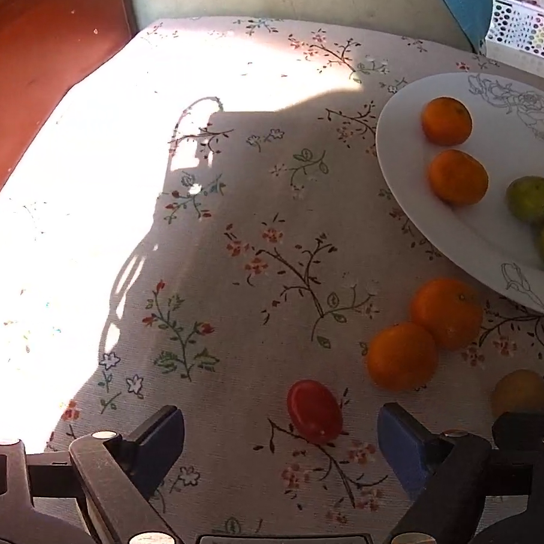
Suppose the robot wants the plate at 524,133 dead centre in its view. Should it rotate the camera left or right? right
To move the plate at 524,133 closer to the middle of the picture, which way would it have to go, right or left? left
